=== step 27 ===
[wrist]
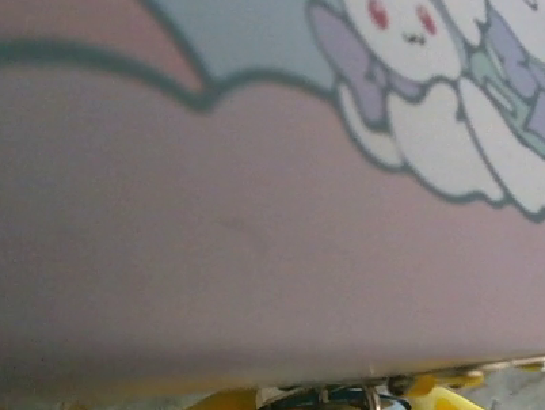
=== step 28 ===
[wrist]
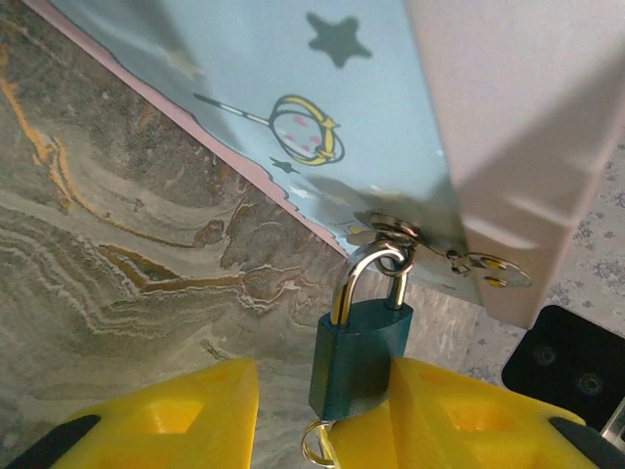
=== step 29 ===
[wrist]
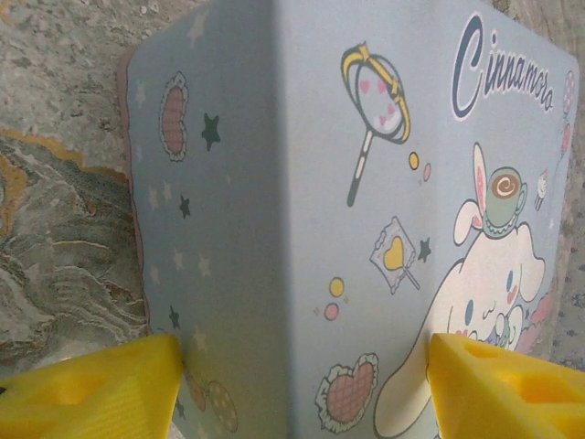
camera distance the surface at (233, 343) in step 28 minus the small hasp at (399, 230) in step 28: 0.038 m
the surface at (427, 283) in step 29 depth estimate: 0.084 m
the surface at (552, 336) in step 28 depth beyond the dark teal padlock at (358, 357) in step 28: 0.055 m
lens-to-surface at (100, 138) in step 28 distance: 0.071 m
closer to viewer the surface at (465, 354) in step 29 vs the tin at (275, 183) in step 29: the tin at (275, 183) in step 29
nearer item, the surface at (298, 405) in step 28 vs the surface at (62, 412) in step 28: the surface at (62, 412) in step 28
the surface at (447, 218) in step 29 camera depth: 0.086 m
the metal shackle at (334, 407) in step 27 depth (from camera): 0.075 m
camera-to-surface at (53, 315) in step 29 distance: 0.098 m
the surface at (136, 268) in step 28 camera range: 0.085 m
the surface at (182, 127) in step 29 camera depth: 0.073 m
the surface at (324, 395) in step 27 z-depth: 0.076 m
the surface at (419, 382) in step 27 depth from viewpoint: 0.075 m
